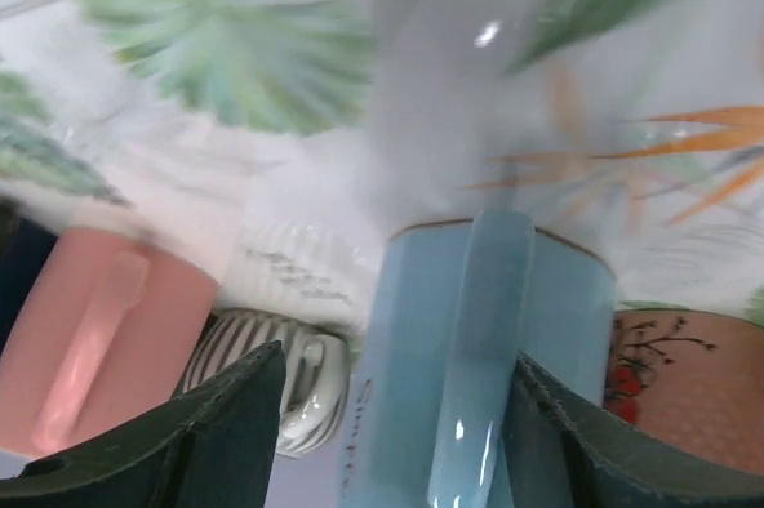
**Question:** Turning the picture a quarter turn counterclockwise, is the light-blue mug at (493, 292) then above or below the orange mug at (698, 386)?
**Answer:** Below.

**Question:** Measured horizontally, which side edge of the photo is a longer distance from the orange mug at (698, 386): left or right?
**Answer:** Left.

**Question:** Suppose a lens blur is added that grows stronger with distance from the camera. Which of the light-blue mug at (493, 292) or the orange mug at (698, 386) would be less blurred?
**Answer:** The light-blue mug.

